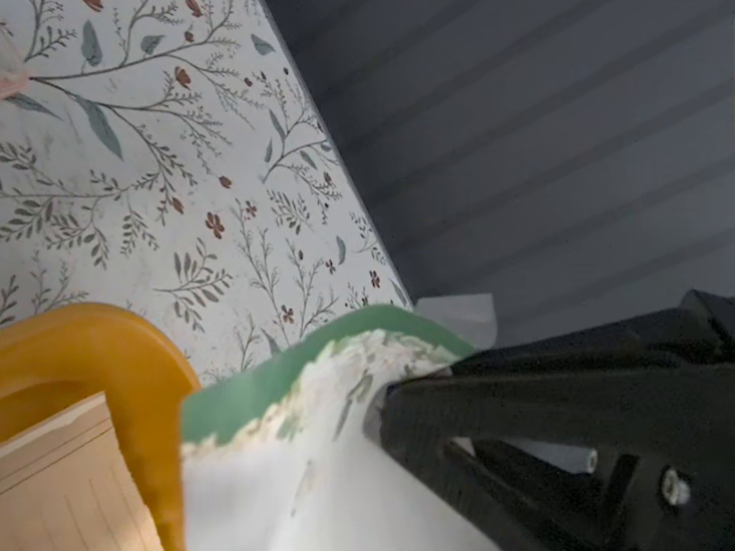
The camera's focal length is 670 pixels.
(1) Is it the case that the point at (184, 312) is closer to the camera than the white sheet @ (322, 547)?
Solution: no
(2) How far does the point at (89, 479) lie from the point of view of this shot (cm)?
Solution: 27.6 cm
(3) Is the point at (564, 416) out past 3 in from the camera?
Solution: yes
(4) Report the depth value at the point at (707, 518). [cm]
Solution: 13.4 cm
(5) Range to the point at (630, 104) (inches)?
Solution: 23.6 in
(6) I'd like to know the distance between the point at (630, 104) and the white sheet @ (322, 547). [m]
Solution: 0.556 m
